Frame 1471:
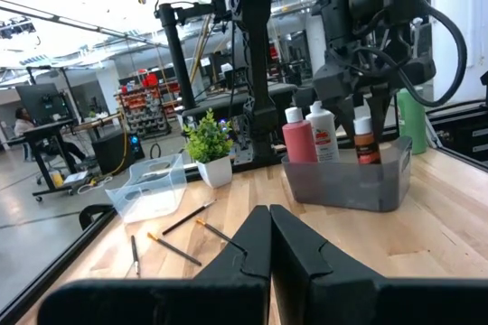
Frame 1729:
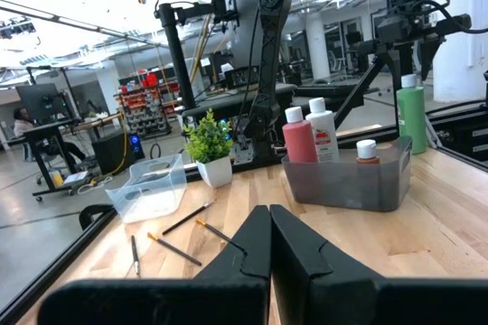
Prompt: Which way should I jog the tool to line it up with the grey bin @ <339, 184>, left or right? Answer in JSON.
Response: {"answer": "right"}

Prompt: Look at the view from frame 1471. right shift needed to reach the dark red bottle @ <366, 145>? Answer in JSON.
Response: {"answer": true}

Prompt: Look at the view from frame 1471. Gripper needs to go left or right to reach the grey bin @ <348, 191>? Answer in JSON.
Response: {"answer": "right"}

